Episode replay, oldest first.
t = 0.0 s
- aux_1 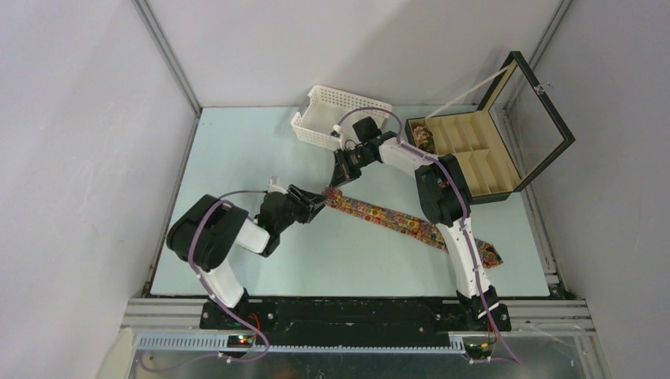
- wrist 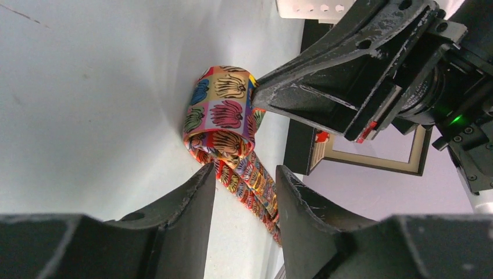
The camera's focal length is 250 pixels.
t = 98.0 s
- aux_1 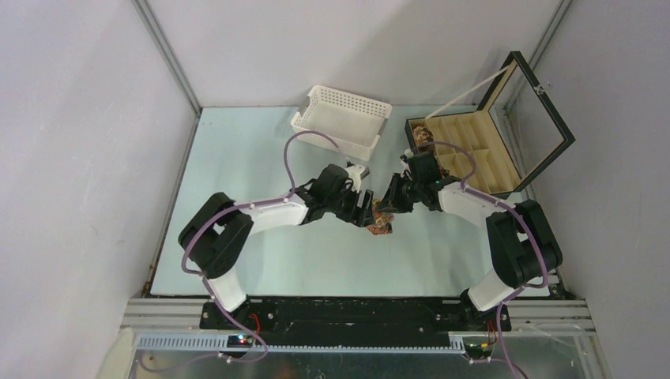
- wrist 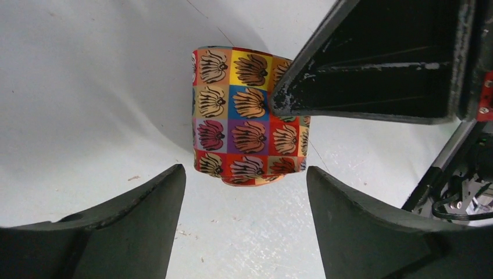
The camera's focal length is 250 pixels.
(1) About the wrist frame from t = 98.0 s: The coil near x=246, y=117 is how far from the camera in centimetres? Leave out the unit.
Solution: 13.7
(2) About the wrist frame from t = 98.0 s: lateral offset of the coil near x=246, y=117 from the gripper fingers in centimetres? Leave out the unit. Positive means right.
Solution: 0.2
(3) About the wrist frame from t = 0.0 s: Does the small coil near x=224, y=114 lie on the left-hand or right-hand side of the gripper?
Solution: left
